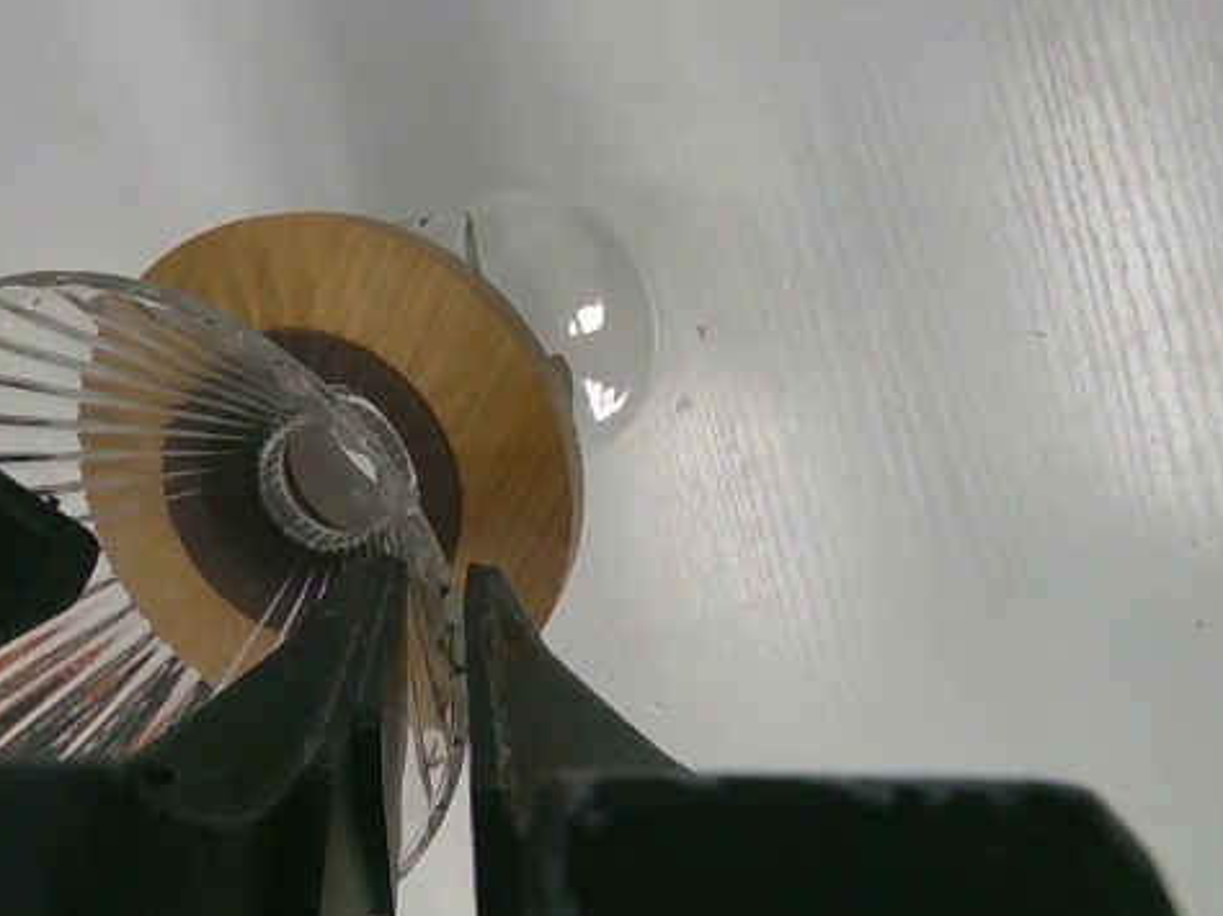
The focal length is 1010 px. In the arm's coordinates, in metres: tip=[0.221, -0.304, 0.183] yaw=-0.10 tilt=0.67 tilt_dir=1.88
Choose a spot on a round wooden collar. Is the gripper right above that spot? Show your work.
Round wooden collar: at (375, 305)
Where the gripper would land: (504, 515)
Offset right in the picture ≈ -0.023 m
Offset up in the picture ≈ 0.035 m
Picture right, in the arm's axes = (cos(yaw), sin(yaw)) = (cos(-0.10), sin(-0.10)) = (0.995, -0.100)
Picture up, in the arm's axes = (-sin(yaw), cos(yaw)) = (0.100, 0.995)
Move = offset right · picture right + offset up · picture up = -0.023 · (0.995, -0.100) + 0.035 · (0.100, 0.995) = (-0.019, 0.037) m
New position = tip + move = (0.221, -0.304) + (-0.019, 0.037) = (0.202, -0.267) m
Length of the move = √((-0.019)² + 0.037²) = 0.042 m
Lined up (within 0.02 m)? 0.042 ≥ 0.02, so no
